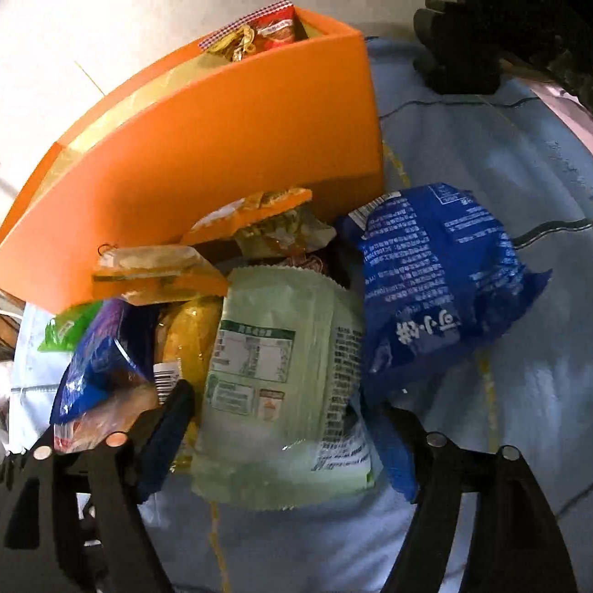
Input: need width of the pale green packet seen at column 273, row 445
Output: roughly 62 mm
Input: Compute the depth of the yellow packet seen at column 159, row 273 in camera coordinates.
Output: roughly 108 mm
